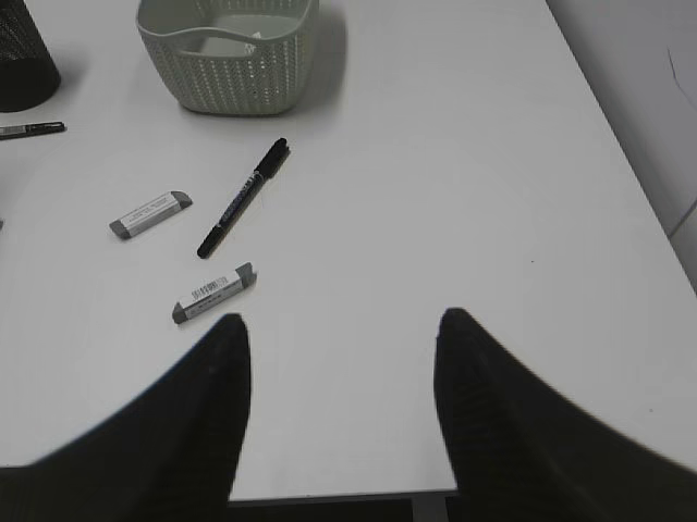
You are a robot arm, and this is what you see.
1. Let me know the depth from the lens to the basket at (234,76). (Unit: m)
0.463
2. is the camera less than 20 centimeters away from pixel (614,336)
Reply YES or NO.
NO.
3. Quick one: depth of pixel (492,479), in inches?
3.3
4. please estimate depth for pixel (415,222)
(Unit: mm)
434
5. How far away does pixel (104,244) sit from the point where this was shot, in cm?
42.0
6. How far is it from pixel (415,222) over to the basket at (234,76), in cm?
20.0
